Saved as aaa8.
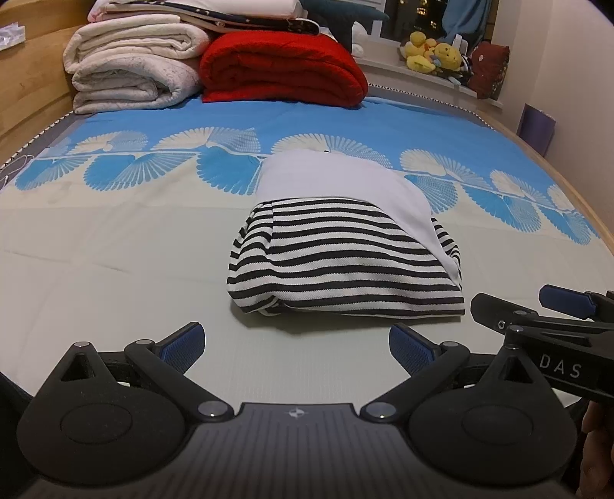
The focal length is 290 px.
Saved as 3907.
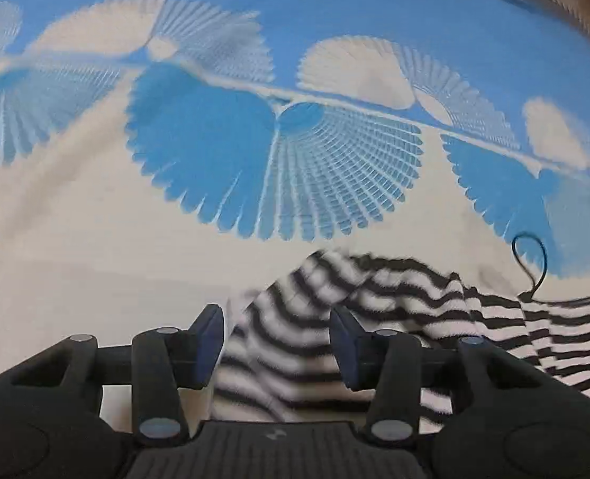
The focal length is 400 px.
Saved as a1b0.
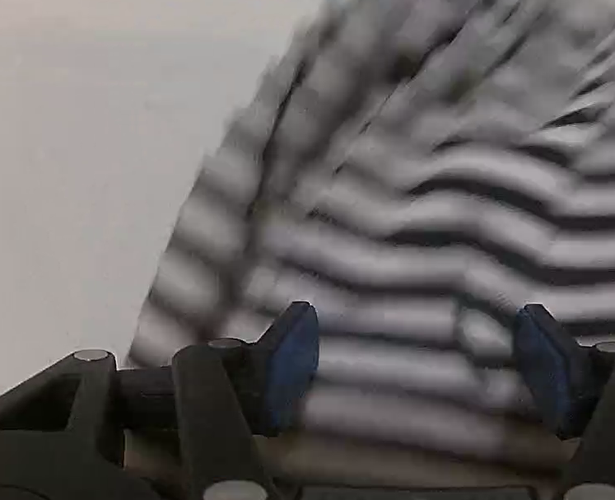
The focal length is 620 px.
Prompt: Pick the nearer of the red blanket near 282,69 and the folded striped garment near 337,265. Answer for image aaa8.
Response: The folded striped garment.

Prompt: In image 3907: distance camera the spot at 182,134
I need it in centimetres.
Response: 27.6 centimeters.

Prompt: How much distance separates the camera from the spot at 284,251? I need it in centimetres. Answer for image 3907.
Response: 24.9 centimeters.

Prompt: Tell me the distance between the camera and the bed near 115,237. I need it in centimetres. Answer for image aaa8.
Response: 37.8 centimeters.

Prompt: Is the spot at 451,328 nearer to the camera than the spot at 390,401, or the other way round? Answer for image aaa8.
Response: The spot at 390,401.

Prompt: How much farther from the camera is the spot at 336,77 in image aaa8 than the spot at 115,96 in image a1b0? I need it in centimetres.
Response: 58.7 centimeters.

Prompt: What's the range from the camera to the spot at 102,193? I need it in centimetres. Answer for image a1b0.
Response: 20.5 centimeters.

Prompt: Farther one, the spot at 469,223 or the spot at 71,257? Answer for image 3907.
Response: The spot at 469,223.

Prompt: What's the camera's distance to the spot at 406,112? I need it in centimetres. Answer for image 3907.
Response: 36.1 centimeters.

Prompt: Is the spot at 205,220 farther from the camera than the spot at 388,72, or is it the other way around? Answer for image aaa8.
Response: The spot at 388,72.

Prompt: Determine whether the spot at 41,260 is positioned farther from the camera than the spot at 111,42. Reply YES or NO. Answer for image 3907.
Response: NO.

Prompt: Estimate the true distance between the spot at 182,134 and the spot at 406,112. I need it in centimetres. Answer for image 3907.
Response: 21.7 centimeters.

